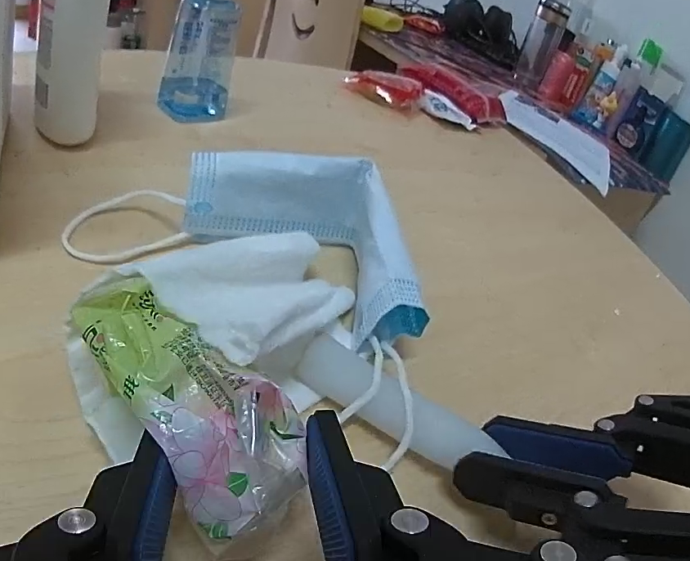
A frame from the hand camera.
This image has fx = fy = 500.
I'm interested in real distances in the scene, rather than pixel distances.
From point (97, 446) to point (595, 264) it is 383 millimetres.
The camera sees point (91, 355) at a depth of 119 millimetres.
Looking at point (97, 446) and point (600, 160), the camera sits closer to point (97, 446).
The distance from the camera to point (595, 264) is 383 millimetres.
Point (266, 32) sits 1167 millimetres from the camera.
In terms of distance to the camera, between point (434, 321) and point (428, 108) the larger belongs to point (428, 108).
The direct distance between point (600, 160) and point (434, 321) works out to 610 millimetres.
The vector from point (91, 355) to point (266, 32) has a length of 1240 millimetres.
